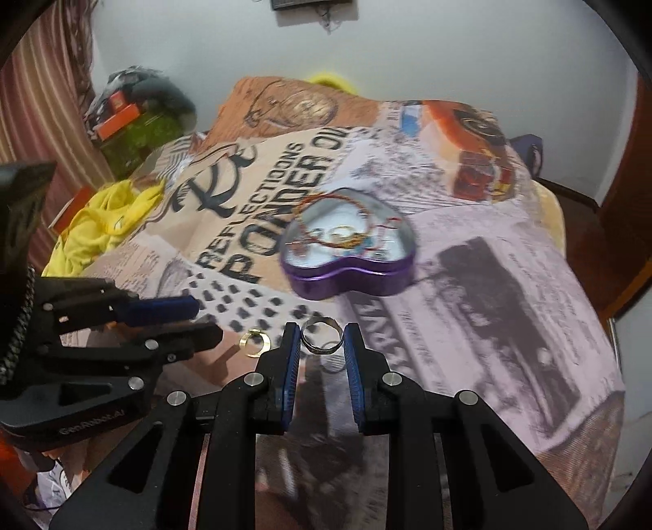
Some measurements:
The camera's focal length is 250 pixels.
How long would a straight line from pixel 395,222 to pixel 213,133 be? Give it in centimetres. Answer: approx 54.2cm
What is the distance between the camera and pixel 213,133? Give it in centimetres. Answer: It's roughly 51.1cm from the lens.
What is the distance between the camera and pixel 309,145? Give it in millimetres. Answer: 308mm or so.
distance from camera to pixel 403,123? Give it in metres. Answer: Pixel 403,123 sits about 0.519m away.
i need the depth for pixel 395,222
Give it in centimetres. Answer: It's about 18.5cm away.
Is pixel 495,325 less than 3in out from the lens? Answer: no
